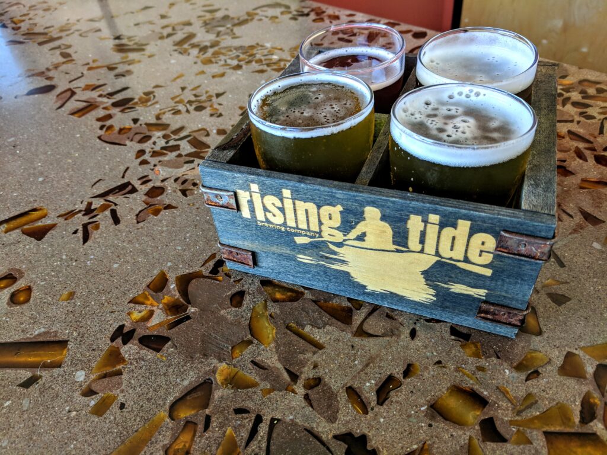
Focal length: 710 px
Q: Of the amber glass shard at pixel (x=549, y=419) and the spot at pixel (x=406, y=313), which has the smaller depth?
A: the amber glass shard at pixel (x=549, y=419)
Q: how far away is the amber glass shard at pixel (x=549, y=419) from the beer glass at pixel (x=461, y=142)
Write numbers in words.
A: thirteen centimetres
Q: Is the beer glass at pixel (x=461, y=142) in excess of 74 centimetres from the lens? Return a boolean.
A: false
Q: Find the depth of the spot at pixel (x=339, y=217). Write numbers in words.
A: thirty-three centimetres
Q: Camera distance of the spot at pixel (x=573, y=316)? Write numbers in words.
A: thirty-five centimetres
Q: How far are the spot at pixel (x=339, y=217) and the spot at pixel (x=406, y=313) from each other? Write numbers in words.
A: seven centimetres
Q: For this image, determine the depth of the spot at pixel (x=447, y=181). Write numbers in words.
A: thirty-two centimetres
